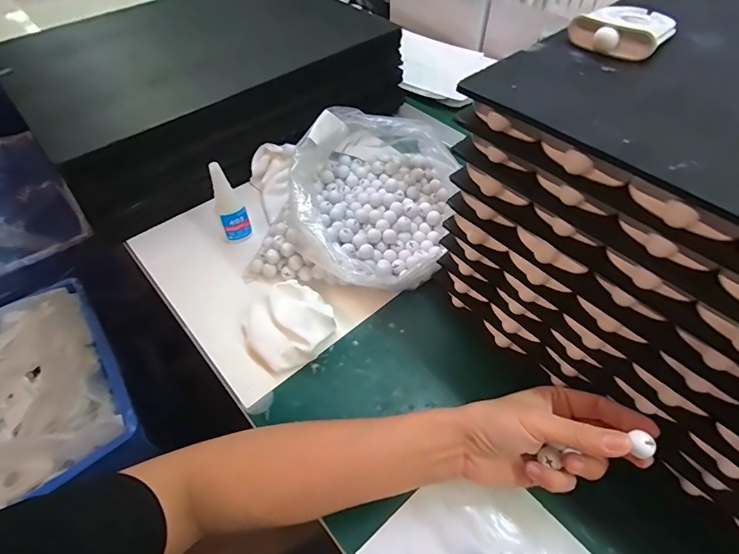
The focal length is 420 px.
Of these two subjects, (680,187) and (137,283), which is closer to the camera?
(680,187)

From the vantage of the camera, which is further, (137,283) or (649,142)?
(137,283)

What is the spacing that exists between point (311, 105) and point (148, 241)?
0.920 feet

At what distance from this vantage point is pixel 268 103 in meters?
0.53

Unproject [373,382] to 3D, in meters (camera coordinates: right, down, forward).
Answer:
(0.004, 0.101, 0.399)

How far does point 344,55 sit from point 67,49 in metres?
0.37

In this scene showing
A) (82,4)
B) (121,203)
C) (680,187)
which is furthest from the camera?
(82,4)

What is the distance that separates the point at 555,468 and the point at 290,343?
9.58 inches

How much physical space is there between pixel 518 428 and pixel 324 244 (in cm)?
24.6

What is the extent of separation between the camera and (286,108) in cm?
55.2

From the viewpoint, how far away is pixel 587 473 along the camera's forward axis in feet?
0.95

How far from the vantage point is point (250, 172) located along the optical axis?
1.876ft

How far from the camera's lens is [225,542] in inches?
19.86

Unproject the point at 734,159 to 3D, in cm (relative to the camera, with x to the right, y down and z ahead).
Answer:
(18.8, -6.1, 21.5)

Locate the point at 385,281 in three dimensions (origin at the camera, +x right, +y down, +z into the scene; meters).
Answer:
(0.017, 0.005, 0.427)

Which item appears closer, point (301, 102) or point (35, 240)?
point (301, 102)

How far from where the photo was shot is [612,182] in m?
0.24

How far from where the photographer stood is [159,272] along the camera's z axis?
1.721 ft

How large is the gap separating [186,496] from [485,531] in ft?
0.73

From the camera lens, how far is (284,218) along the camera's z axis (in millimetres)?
468

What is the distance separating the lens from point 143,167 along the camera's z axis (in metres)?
0.48

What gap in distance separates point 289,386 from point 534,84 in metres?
0.32

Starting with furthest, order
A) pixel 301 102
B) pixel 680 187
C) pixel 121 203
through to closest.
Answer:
pixel 301 102
pixel 121 203
pixel 680 187
